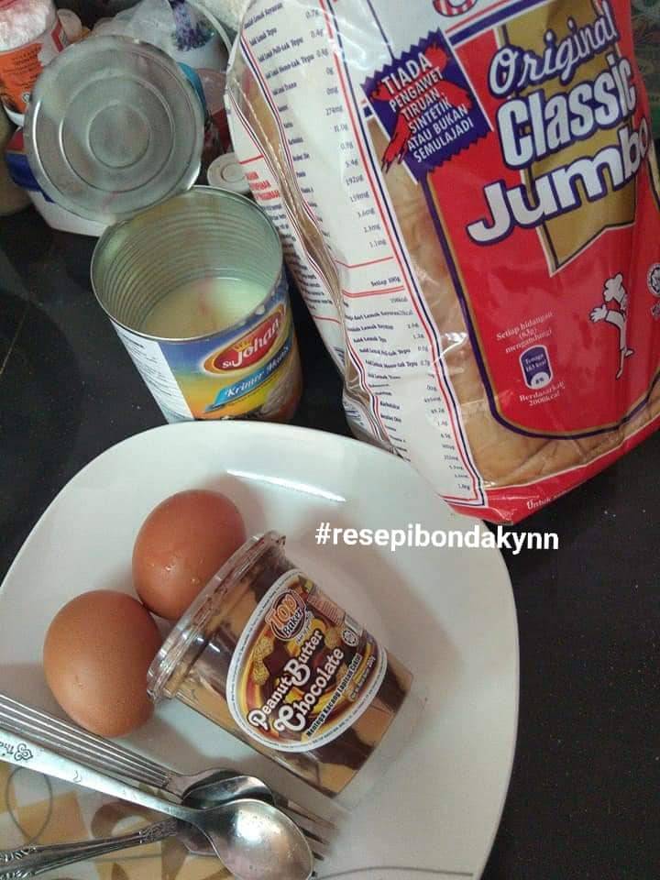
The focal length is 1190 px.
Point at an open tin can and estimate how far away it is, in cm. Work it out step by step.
Position in the image: (166, 232)
Edge pixels: (72, 48), (265, 419)
Size in the image = sqrt((265 - 72)^2 + (419 - 48)^2) = 418 px
Real size ≈ 16.2 cm
Depth = focal length * real size / size in the image = 1190 * 16.2 / 418 = 46.1 cm
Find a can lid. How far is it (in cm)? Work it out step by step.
Position in the image: (113, 129)
Edge pixels: (104, 221), (122, 38)
Size in the image = sqrt((122 - 104)^2 + (221 - 38)^2) = 184 px
Real size ≈ 7.2 cm
Depth = focal length * real size / size in the image = 1190 * 7.2 / 184 = 46.6 cm
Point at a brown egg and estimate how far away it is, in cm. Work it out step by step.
Position in the image: (102, 661)
Edge pixels: (98, 591), (105, 734)
Size in the image = sqrt((105 - 98)^2 + (734 - 591)^2) = 143 px
Real size ≈ 4.8 cm
Depth = focal length * real size / size in the image = 1190 * 4.8 / 143 = 39.9 cm
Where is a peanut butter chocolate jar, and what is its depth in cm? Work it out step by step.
Position in the image: (288, 673)
Edge pixels: (198, 598), (392, 759)
Size in the image = sqrt((392 - 198)^2 + (759 - 598)^2) = 252 px
Real size ≈ 8.2 cm
Depth = focal length * real size / size in the image = 1190 * 8.2 / 252 = 38.7 cm
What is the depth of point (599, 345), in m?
0.408
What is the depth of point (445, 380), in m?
0.409
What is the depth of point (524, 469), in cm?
42.5
